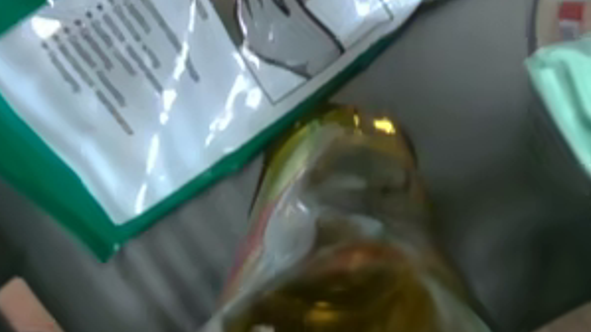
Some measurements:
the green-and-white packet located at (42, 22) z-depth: 17 cm.
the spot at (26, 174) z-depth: 18 cm.
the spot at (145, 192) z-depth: 18 cm.
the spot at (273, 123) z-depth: 17 cm.
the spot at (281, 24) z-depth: 17 cm.
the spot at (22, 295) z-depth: 18 cm.
